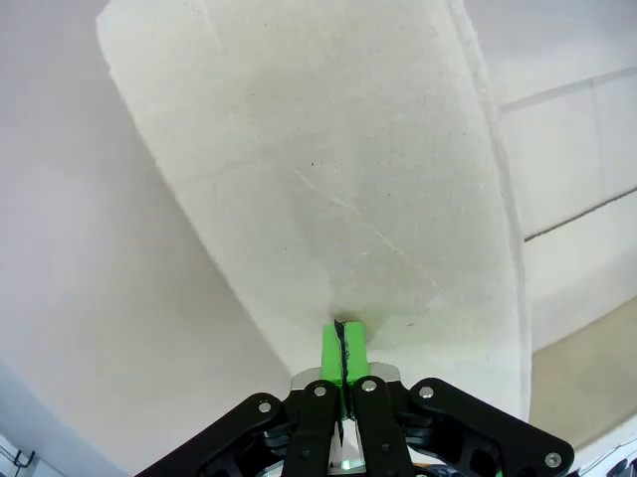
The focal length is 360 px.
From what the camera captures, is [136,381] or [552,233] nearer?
[552,233]

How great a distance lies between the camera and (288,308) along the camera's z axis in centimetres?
15.4

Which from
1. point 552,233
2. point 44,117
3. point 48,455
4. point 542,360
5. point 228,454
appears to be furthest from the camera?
point 48,455

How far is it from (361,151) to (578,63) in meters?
0.179

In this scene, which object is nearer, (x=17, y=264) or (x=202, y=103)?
(x=202, y=103)

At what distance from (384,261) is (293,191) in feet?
0.137

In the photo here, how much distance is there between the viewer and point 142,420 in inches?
12.18

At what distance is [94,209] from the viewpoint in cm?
20.6

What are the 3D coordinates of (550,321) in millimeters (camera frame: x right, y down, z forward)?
(195, 66, 251)

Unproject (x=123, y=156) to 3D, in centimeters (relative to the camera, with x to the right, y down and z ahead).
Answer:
(-11.6, -5.2, 19.2)

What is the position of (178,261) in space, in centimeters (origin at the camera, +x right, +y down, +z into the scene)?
(-9.0, 1.3, 22.4)

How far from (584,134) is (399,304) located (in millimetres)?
180

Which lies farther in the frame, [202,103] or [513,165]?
[513,165]

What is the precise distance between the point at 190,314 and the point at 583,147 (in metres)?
0.297

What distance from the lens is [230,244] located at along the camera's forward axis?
0.146m

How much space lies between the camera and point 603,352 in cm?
23.1

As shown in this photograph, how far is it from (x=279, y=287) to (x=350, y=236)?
4.1cm

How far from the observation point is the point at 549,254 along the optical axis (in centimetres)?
22.3

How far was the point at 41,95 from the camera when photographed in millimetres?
169

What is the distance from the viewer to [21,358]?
27.8 cm

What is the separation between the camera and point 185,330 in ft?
0.823

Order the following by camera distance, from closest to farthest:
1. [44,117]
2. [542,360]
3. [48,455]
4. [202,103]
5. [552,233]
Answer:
[202,103] < [44,117] < [552,233] < [542,360] < [48,455]

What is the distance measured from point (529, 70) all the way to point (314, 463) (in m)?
0.219
